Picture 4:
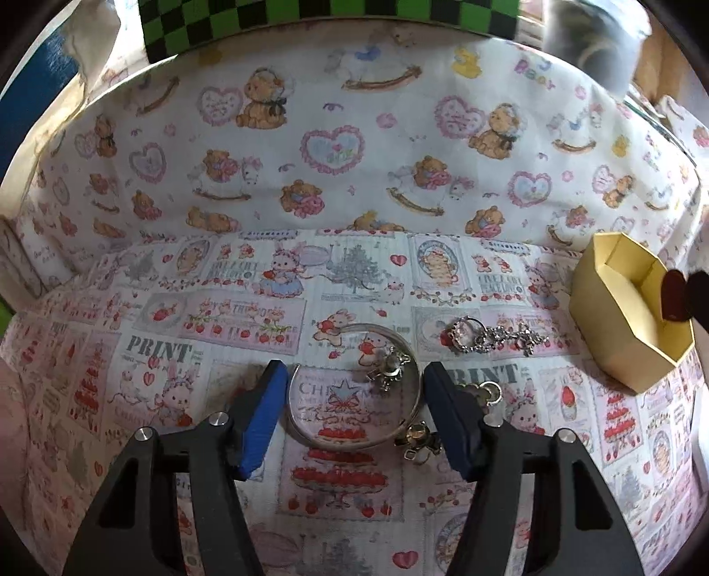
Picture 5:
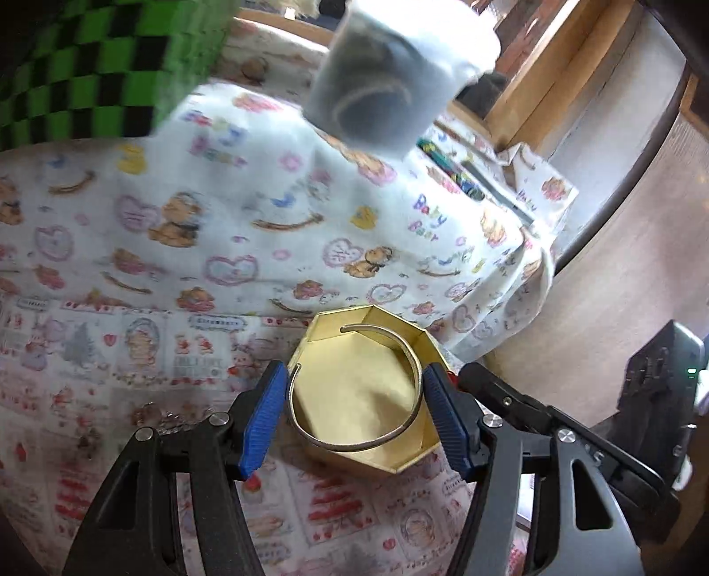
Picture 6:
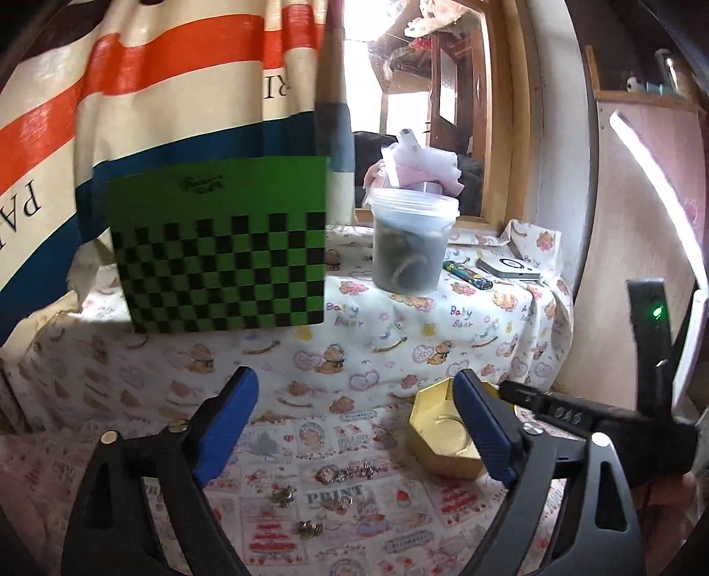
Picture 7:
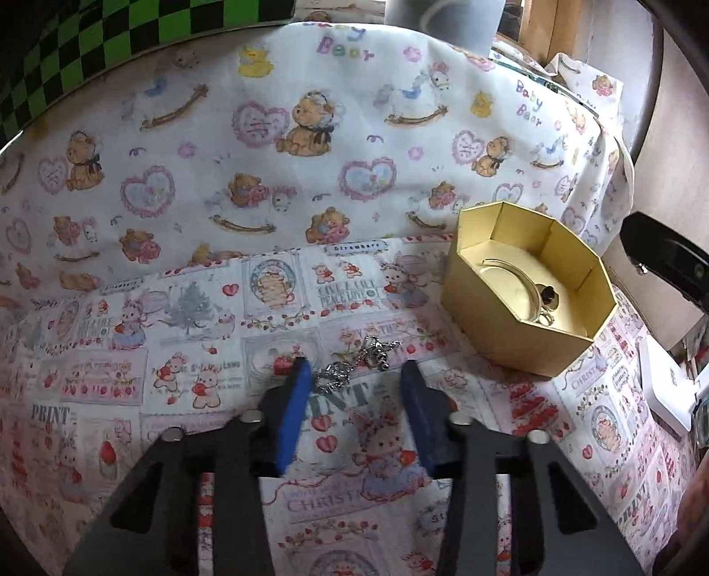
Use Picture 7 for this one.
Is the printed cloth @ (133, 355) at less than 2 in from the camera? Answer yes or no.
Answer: no
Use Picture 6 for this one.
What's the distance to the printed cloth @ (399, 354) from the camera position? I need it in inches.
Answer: 11.4 in
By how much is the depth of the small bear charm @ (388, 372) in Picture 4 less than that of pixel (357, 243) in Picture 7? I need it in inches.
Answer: 2.6 in
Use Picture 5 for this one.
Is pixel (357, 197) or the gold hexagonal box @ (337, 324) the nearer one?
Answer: pixel (357, 197)
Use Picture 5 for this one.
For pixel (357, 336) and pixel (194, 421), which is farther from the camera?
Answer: pixel (357, 336)
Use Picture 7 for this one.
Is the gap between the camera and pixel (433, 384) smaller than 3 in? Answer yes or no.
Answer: no
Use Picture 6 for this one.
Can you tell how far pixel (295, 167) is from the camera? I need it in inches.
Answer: 6.4 in
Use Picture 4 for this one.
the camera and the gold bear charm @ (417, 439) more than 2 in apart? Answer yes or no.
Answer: yes
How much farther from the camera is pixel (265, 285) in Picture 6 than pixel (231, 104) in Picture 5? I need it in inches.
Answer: 3.7 in
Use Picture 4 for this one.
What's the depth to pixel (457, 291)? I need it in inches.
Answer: 6.1 in
